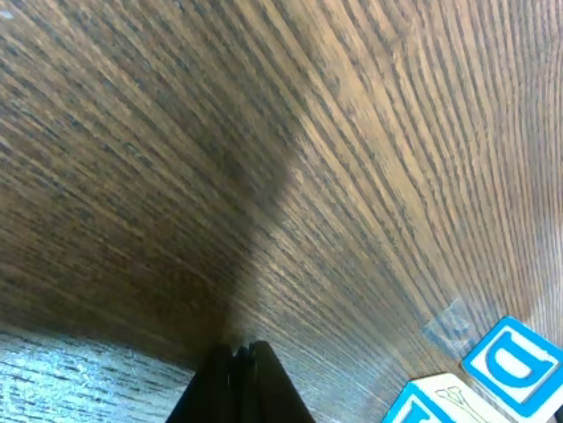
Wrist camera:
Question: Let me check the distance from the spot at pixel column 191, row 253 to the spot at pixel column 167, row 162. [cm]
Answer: 1.9 centimeters

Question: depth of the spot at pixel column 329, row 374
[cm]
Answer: 12.9 centimeters

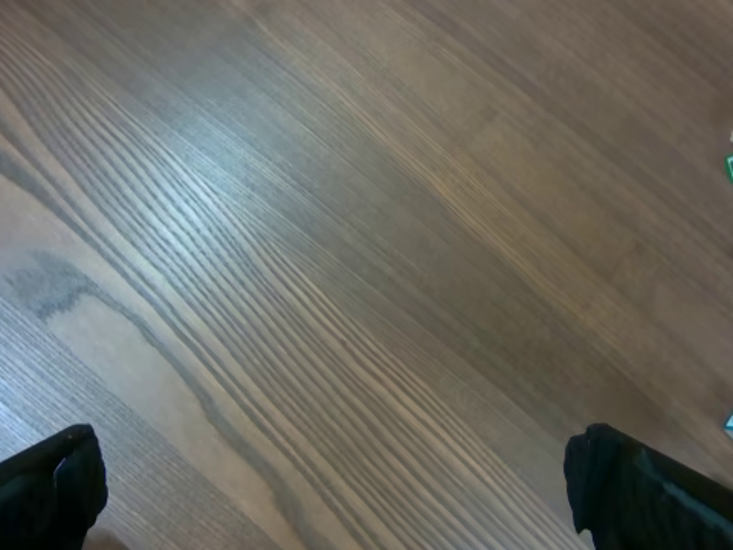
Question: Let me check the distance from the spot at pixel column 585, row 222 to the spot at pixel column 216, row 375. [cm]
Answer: 32.3 centimeters

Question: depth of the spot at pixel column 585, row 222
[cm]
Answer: 42.5 centimeters

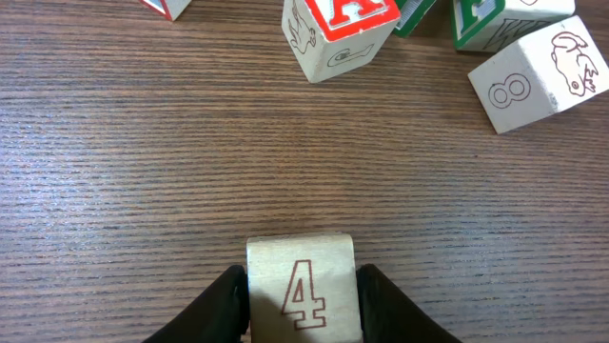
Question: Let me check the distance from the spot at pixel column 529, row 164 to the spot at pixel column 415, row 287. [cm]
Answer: 7.8 centimeters

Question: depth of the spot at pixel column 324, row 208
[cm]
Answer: 12.0 centimeters

